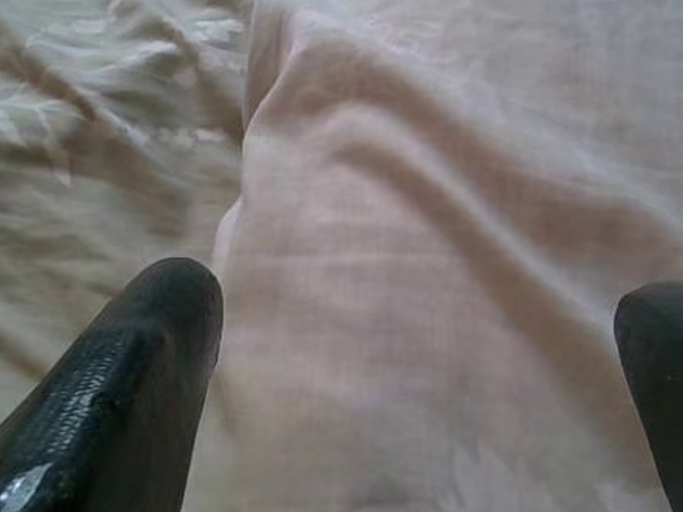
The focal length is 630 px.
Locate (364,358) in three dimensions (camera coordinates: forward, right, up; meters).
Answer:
(0.153, 0.006, -0.026)

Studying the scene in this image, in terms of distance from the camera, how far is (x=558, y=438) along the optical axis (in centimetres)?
14.1

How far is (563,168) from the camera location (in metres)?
0.170

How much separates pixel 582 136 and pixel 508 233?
41mm

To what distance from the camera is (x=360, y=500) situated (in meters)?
0.136

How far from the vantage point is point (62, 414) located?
63mm

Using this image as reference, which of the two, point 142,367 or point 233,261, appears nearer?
point 142,367

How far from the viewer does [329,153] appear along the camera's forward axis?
0.187 m

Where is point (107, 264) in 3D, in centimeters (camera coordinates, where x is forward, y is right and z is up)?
(26.4, -9.8, -0.4)

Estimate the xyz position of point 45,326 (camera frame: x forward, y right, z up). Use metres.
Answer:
(0.251, -0.117, -0.028)

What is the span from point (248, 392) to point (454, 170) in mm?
82

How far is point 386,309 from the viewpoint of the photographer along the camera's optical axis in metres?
0.159

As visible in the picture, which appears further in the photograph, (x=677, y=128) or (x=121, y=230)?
(x=121, y=230)

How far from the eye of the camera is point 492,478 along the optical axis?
5.41 inches

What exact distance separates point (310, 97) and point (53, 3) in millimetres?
211

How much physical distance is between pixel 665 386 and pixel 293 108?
14.7cm

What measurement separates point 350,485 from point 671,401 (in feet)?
0.258

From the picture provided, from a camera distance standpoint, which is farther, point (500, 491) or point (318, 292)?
point (318, 292)

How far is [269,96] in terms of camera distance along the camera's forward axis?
0.208 meters

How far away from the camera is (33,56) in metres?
0.308

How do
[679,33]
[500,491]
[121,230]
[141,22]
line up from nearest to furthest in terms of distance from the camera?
1. [500,491]
2. [679,33]
3. [121,230]
4. [141,22]

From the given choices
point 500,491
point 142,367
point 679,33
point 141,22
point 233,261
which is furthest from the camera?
point 141,22
